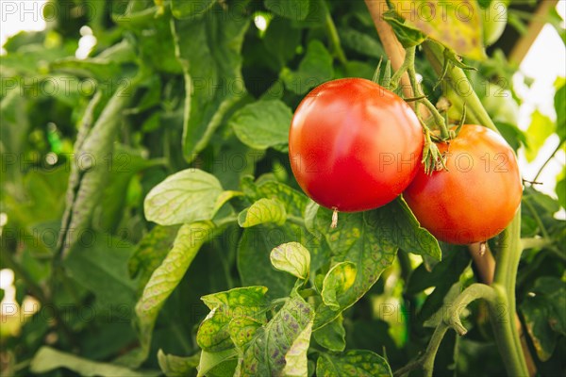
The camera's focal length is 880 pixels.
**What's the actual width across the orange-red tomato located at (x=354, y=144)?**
2.7 inches

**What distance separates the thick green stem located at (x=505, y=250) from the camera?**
20.5 inches

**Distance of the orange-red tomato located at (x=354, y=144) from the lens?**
17.4 inches

